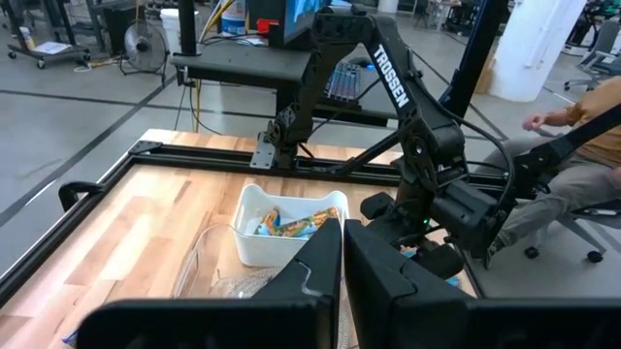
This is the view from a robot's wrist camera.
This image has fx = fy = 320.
What is the depth value of pixel (x=599, y=31)?
Answer: 4188 mm
What is the depth value of pixel (x=386, y=95)?
Answer: 1116 mm
What is the depth value of pixel (x=208, y=58)?
Answer: 1021 mm
What is the depth value of pixel (x=102, y=35)?
Answer: 3680 mm
